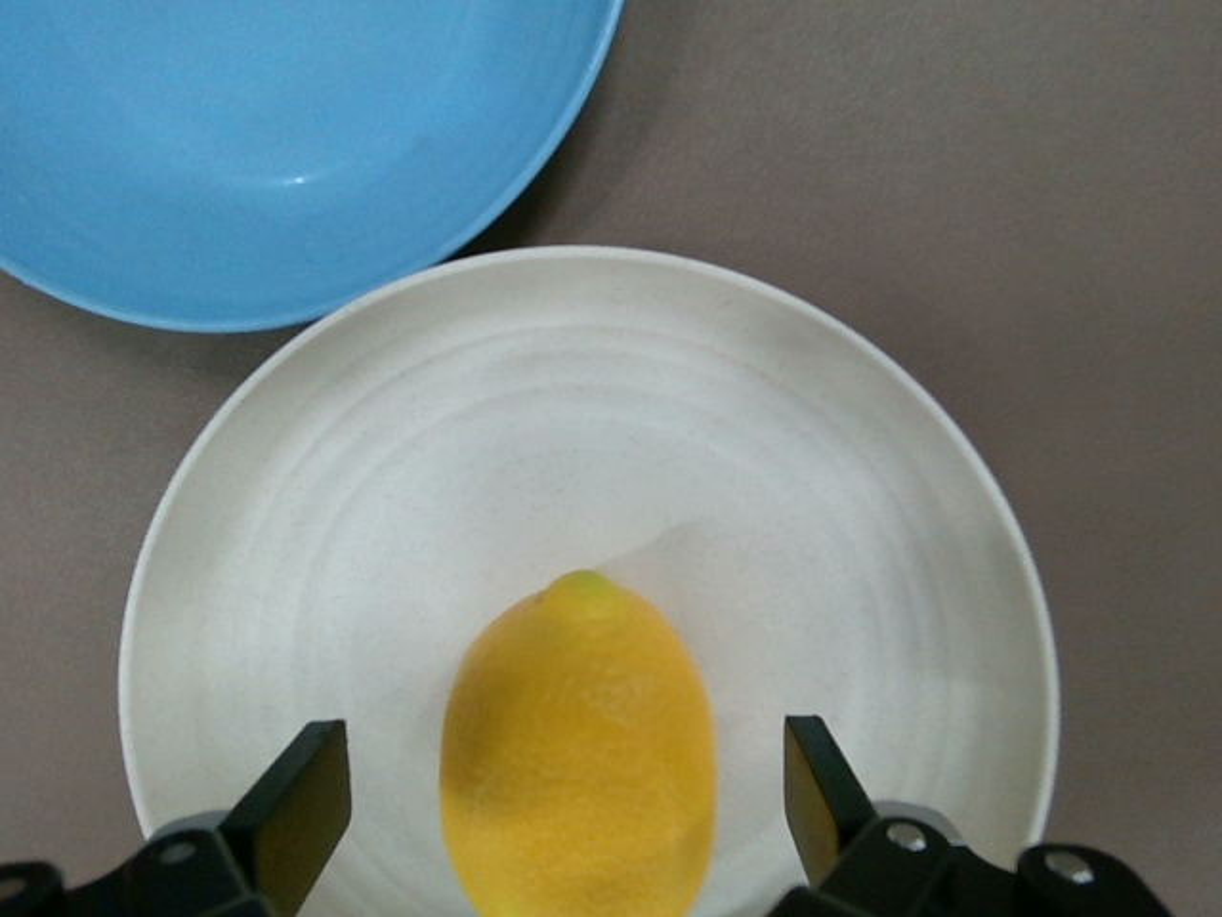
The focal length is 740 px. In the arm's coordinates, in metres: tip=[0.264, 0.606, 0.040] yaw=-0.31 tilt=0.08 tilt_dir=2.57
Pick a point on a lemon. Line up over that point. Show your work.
Lemon: pixel (577, 749)
Spot straight below the gripper: (567, 730)
Offset right in the image ≈ 0.003 m
Offset up in the image ≈ 0.000 m
Image right, in the arm's axes = (cos(yaw), sin(yaw)) = (cos(-0.31), sin(-0.31)) = (0.952, -0.305)
Image up, in the arm's axes = (-sin(yaw), cos(yaw)) = (0.305, 0.952)
Move = offset right × image right + offset up × image up = 0.003 × (0.952, -0.305) + 0.000 × (0.305, 0.952) = (0.003, -0.001) m
Goal = tip + move = (0.264, 0.606) + (0.003, -0.001) = (0.267, 0.605) m
Distance to move = √(0.003² + (-0.001)²) = 0.003 m
Lined up to begin with (within 0.02 m)? 0.003 < 0.02, so yes
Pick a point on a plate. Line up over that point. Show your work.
Plate: pixel (898, 495)
Spot straight below the gripper: (567, 730)
Offset right in the image ≈ 0.076 m
Offset up in the image ≈ 0.049 m
Image right, in the arm's axes = (cos(yaw), sin(yaw)) = (cos(-0.31), sin(-0.31)) = (0.952, -0.305)
Image up, in the arm's axes = (-sin(yaw), cos(yaw)) = (0.305, 0.952)
Move = offset right × image right + offset up × image up = 0.076 × (0.952, -0.305) + 0.049 × (0.305, 0.952) = (0.087, 0.023) m
Goal = tip + move = (0.264, 0.606) + (0.087, 0.023) = (0.351, 0.629) m
Distance to move = √(0.087² + 0.023²) = 0.090 m
Lined up to begin with (within 0.02 m)? 0.090 ≥ 0.02, so no
